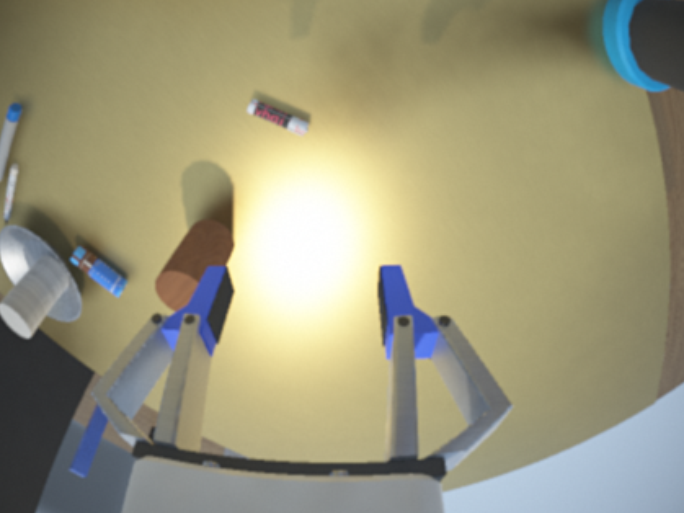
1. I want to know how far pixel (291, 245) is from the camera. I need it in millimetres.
297mm
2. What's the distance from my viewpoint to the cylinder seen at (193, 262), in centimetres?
23.8cm
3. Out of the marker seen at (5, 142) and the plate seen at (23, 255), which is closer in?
the marker
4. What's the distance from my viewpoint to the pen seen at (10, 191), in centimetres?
25.3cm
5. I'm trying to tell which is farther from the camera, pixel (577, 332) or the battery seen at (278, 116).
pixel (577, 332)
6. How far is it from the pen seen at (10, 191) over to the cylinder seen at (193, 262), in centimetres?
27.5cm
